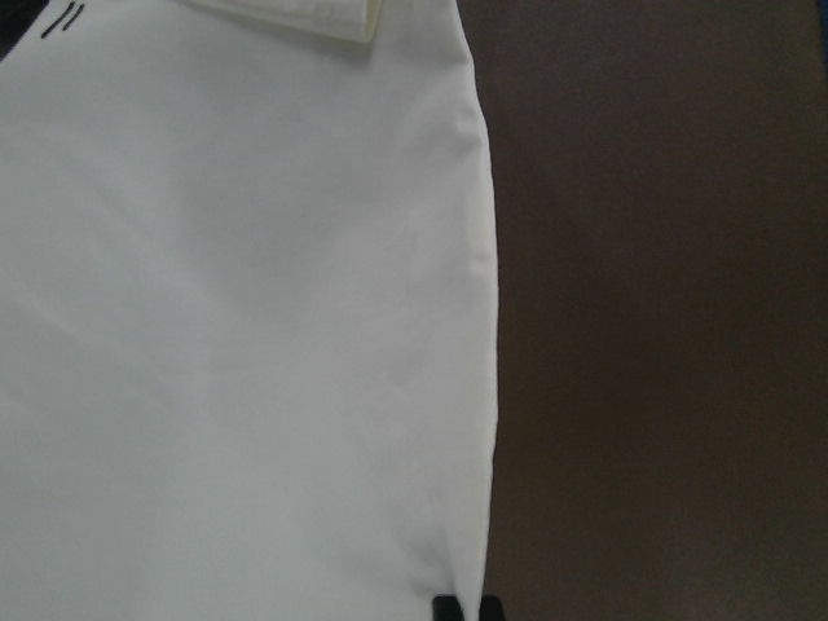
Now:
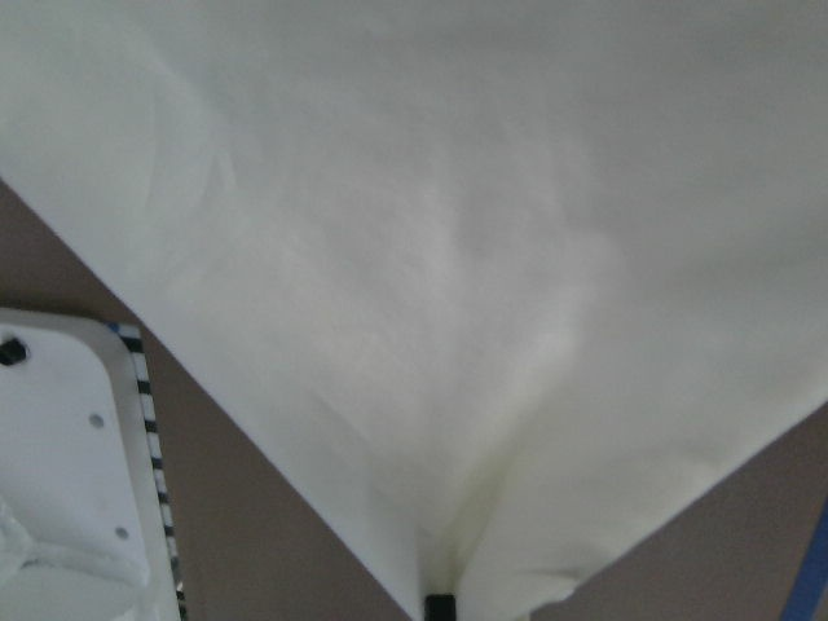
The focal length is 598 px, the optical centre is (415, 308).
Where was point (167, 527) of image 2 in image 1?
out of view
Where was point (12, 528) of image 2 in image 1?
out of view
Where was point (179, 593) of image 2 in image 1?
out of view
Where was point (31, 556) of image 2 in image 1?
out of view
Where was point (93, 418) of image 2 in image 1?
out of view
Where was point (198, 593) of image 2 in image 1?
out of view
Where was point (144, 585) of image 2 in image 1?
out of view
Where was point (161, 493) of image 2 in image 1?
out of view
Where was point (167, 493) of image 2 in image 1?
out of view
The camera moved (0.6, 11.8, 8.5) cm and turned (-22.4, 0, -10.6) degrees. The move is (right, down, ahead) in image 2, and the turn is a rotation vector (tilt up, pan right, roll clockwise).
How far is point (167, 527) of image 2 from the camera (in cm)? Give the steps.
In image 1: out of view, so can't triangulate
Depth ≈ 27.2 cm
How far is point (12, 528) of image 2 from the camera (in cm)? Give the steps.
In image 1: out of view, so can't triangulate
Depth ≈ 28.4 cm
